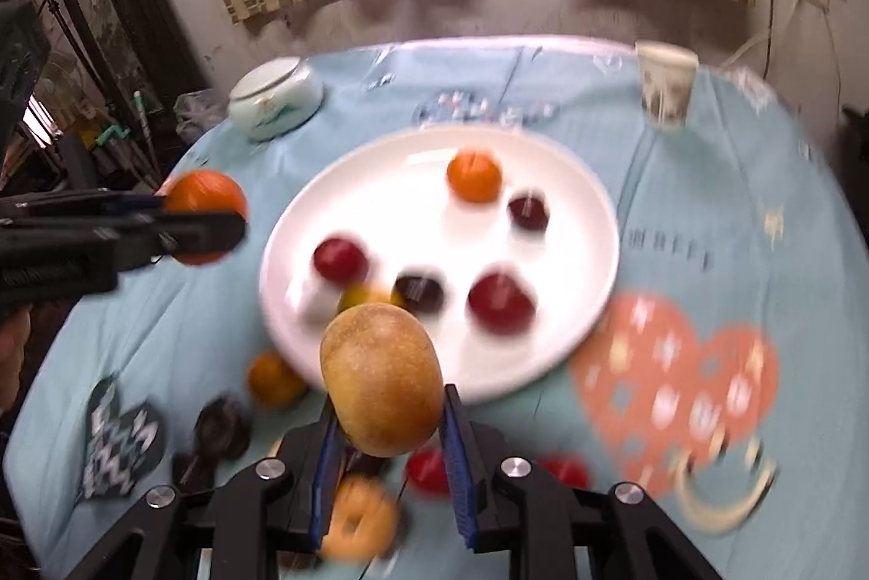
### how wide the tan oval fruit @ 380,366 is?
3.1 centimeters

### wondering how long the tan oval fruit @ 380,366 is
4.4 centimeters

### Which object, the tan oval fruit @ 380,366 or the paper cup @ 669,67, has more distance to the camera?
The paper cup

